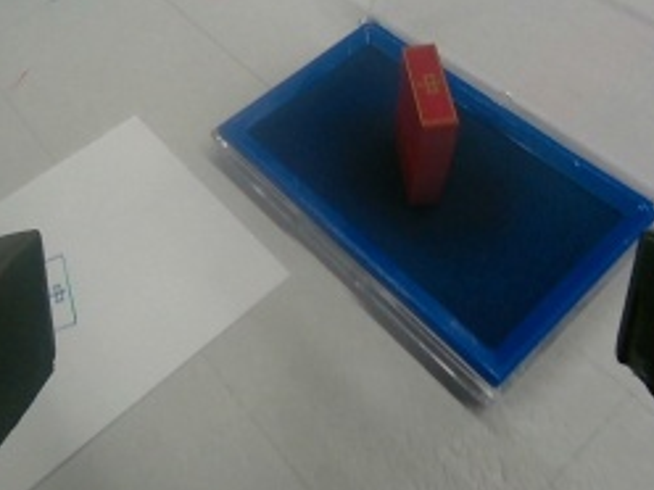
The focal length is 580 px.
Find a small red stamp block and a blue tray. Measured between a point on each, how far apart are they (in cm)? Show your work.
Small red stamp block: pixel (428, 122), depth ≈ 15.9 cm
Blue tray: pixel (481, 262), depth ≈ 18.2 cm
Difference across the image ≈ 4.7 cm
Depth difference = 18.2 - 15.9 = 2.3 cm
Straight-line distance = sqrt(difference across the image^2 + depth difference^2) = sqrt(4.7^2 + 2.3^2) = 5.2 cm
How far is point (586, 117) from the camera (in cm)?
22.5
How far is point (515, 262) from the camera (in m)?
0.181
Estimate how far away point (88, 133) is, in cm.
24.9
